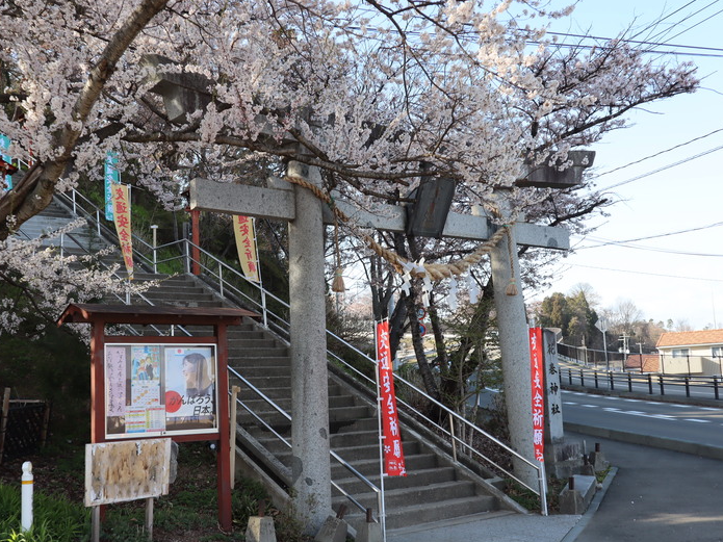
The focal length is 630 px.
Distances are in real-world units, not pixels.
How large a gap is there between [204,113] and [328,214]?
2118 millimetres

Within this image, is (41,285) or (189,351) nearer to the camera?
(189,351)

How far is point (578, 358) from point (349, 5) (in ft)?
179

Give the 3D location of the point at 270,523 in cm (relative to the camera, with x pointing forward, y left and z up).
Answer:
(613, 88, -246)

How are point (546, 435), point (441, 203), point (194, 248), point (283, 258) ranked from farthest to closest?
point (283, 258) → point (194, 248) → point (546, 435) → point (441, 203)

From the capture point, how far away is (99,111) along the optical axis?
7.27 m

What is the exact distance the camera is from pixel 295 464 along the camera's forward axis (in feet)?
23.5

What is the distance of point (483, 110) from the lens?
7469 millimetres

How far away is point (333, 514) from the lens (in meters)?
7.17

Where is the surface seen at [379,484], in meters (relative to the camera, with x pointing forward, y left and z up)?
(8.28, -0.23, -2.80)

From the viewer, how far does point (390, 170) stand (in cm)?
989

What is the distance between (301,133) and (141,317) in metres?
2.89

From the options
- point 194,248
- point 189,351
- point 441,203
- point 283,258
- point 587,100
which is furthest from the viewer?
point 283,258

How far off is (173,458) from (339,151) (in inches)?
165

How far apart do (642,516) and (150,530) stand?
6.42m

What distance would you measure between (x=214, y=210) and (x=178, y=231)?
14303 millimetres

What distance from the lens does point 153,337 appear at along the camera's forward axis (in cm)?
633

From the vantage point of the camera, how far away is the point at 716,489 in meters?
10.1

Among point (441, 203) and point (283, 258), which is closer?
point (441, 203)

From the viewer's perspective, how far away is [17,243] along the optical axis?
7.81 metres

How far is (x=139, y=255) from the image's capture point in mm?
15472

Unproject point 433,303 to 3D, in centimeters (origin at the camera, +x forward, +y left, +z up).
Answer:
(1348, -153, -69)

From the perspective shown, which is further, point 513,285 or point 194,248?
point 194,248
